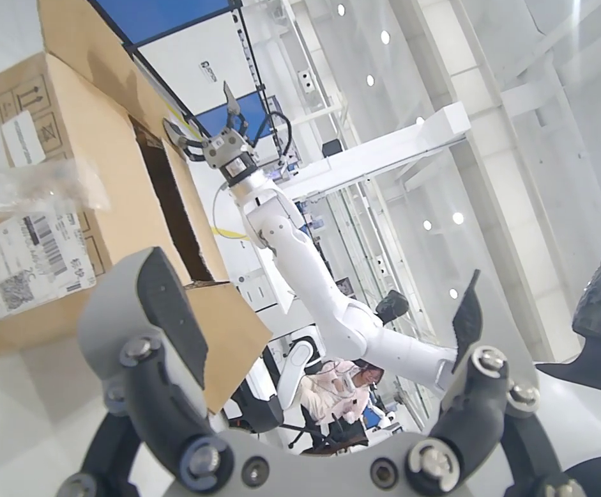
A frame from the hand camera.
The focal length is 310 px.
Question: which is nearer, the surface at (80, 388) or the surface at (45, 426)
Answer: surface at (45, 426)

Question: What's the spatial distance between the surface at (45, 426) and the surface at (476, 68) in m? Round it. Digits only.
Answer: 5.1

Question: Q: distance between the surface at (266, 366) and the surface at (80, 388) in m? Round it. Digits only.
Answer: 2.0

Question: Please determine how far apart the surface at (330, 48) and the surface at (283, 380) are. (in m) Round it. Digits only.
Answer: 6.2

